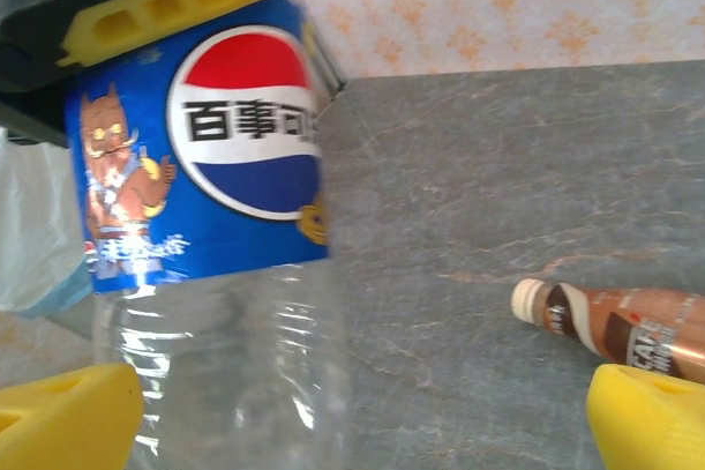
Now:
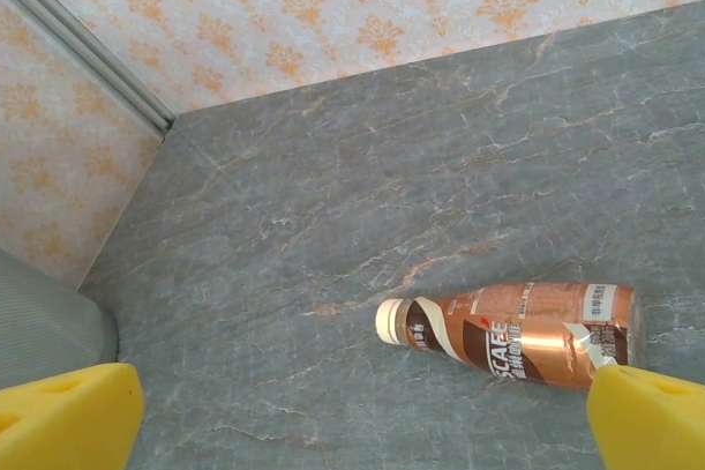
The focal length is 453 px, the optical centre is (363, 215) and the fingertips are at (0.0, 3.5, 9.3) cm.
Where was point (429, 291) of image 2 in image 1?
[571, 284]
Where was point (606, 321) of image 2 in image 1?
out of view
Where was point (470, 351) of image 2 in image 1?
[609, 343]
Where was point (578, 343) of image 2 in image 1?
out of view
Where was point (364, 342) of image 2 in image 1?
[492, 313]
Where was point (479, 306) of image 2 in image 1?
[631, 302]
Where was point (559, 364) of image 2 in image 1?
out of view
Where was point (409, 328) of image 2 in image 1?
[547, 308]
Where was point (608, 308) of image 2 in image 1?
out of view
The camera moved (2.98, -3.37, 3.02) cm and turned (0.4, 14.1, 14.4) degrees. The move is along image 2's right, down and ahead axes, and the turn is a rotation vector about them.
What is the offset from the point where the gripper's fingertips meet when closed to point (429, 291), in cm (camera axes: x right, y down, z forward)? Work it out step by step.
Match in image 1: (571, 284)
Lens distortion: small
Without the rotation = (571, 284) rotated by (-0.4, -14.1, -14.4) degrees = (458, 245)
Shift in y = 245 - 291 = -46 px
Pixels from centre = 245 - 215 = 30 px
Depth = (focal length * move down - pixels from centre * move ahead) / shift = (453 * (-3.37) - 30 * 3.02) / (-46) = (-1526.61 - 90.6) / (-46) = -1617.21 / (-46) = 35.2 cm
Right of the camera = (x - centre x) * depth / focal length = (429 - 363) * 35.2 / 453 = 5.1 cm
Down from the camera = (y - centre y) * depth / focal length = (291 - 215) * 35.2 / 453 = 5.9 cm
Offset = (right, down, depth) - fingertips = (5.1, 5.9, 35.2) - (0.0, 3.5, 9.3) = (5.1, 2.4, 25.9) cm
Is that point where the fingertips would close? no
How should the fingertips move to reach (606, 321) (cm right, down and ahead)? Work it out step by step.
Match in image 1: out of view, so can't triangulate
Depth: about 22.7 cm
Right of the camera: about 12.3 cm
Down from the camera: about 5.4 cm
Offset = (right, down, depth) - fingertips = (12.3, 5.4, 22.7) - (0.0, 3.5, 9.3) = (12.3, 1.9, 13.4) cm
Is that point where the fingertips would close? no
